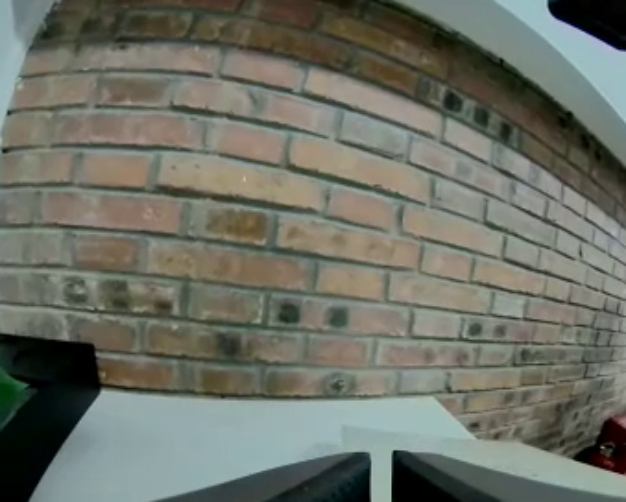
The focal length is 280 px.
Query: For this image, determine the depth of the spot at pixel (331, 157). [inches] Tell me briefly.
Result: The spot at pixel (331, 157) sits about 18 in away.
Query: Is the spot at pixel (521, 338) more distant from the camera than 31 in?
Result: nope
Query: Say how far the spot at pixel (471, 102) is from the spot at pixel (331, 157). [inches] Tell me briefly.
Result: About 13 in apart.
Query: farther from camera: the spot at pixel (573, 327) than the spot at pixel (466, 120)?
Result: yep
